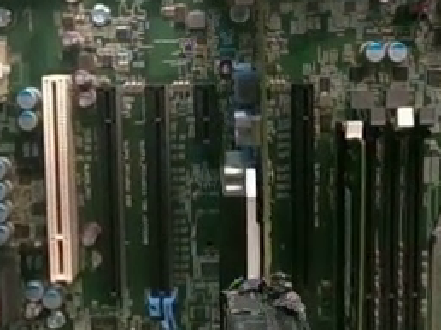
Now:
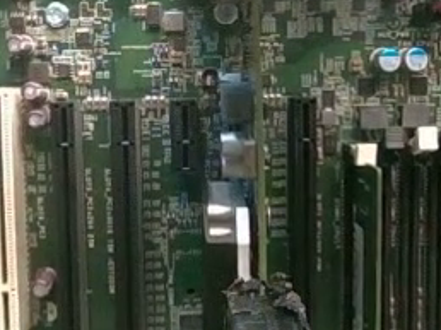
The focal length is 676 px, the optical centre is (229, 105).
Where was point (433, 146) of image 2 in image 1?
[409, 123]
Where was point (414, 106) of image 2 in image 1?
[396, 91]
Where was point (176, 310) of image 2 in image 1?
[198, 258]
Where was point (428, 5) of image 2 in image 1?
[408, 7]
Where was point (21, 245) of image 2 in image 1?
[72, 203]
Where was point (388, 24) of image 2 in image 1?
[375, 22]
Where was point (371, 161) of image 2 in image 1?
[358, 135]
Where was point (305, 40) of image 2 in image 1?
[305, 35]
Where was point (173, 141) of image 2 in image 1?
[196, 118]
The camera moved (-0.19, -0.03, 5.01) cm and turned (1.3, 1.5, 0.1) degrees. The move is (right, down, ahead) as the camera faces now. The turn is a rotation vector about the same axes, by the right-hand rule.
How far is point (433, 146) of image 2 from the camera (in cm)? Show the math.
Match in image 1: (409, 123)
Lens distortion: small
With the camera's turn undone = (409, 123) rotated by (-1.3, -1.5, -0.1) degrees = (390, 138)
Shift in x = 390 - 433 = -43 px
Pixels from centre = 390 - 229 = 161 px
Depth = (focal length * move right - pixels from centre * move ahead) / shift = (676 * (-0.19) - 161 * 5.01) / (-43) = (-128.44 - 806.61) / (-43) = -935.05 / (-43) = 21.7 cm
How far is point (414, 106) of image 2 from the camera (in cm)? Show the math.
Match in image 1: (396, 91)
Lens distortion: small
With the camera's turn undone = (396, 91) rotated by (-1.3, -1.5, -0.1) degrees = (377, 106)
Shift in x = 377 - 414 = -37 px
Pixels from centre = 377 - 229 = 148 px
Depth = (focal length * move right - pixels from centre * move ahead) / shift = (676 * (-0.19) - 148 * 5.01) / (-37) = (-128.44 - 741.48) / (-37) = -869.92 / (-37) = 23.5 cm
